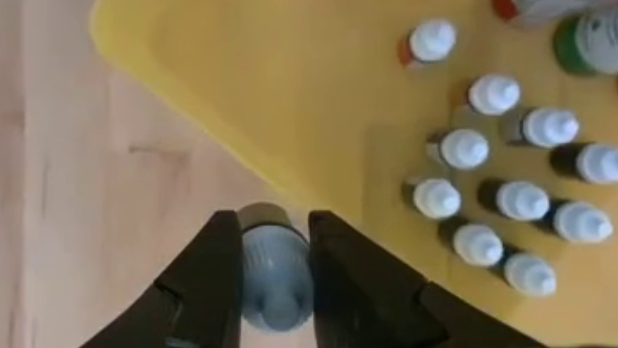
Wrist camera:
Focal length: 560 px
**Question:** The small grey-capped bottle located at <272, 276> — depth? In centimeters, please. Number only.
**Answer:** 9.8

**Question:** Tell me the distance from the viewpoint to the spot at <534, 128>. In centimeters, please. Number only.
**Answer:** 26.2

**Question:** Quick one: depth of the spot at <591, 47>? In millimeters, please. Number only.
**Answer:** 264

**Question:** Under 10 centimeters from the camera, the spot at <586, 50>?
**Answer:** no

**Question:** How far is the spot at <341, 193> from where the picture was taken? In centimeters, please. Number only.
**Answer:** 29.4

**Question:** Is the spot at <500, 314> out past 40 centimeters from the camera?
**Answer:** no

